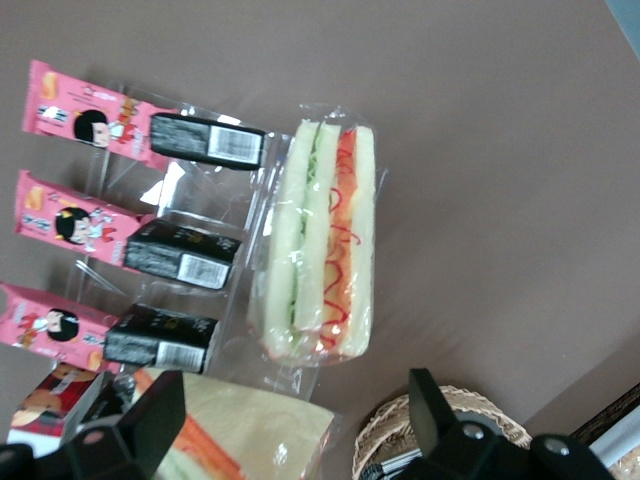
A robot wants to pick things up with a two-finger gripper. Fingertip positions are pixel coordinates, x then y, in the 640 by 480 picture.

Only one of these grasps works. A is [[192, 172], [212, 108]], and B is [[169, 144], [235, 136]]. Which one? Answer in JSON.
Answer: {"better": "A", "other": "too_narrow"}

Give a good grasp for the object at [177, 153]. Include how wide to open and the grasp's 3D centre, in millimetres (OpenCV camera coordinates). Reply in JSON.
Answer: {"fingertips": [[212, 178], [221, 107]], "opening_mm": 52, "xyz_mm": [-79, -71, 282]}

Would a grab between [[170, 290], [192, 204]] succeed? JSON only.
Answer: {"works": true}

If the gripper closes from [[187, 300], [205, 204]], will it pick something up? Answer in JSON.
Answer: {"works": true}

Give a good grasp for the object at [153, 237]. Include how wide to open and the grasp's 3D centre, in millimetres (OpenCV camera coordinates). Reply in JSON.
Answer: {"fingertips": [[181, 293], [195, 207]], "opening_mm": 71, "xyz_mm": [-105, 8, 297]}

